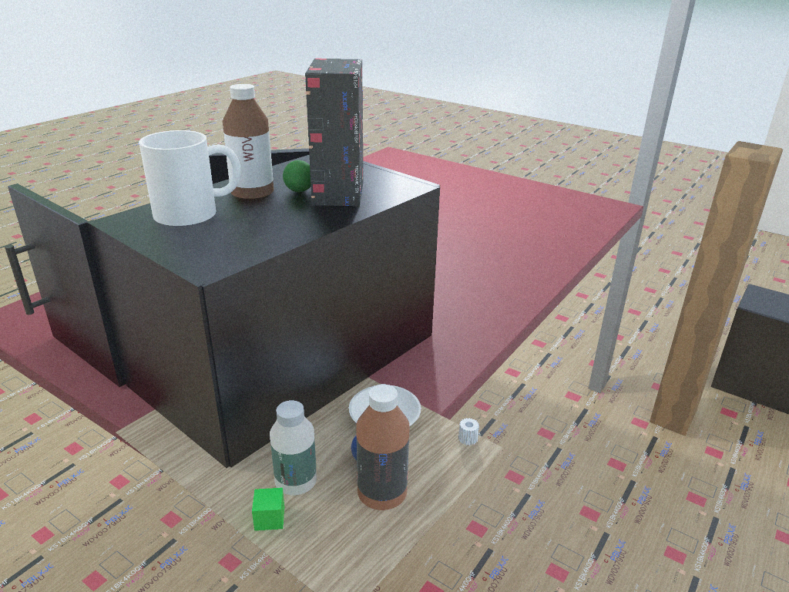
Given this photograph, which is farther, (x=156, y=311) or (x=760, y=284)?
(x=760, y=284)

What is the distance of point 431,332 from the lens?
3.383 ft

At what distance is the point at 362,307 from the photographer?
868 millimetres

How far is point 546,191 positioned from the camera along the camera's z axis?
1598 millimetres

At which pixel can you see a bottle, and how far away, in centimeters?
(248, 143), 82.1 centimeters

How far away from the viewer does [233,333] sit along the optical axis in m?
0.706

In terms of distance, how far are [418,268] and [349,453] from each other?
28.8 cm

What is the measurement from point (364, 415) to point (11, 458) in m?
1.651

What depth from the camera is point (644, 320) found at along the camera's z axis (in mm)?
2596

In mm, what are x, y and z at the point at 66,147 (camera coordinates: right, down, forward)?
(-2230, -1009, 4369)

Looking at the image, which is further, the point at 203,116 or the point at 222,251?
the point at 203,116

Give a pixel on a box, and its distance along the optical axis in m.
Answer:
[335,131], 0.790 m

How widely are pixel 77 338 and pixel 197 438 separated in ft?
0.918

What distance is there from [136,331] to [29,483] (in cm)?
130.5

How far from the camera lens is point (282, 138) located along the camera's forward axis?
15.212 feet

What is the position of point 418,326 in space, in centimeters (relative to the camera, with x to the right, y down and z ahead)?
(3.6, 4.7, 99.4)

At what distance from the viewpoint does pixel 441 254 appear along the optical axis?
1.287m

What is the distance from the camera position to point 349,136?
2.603ft
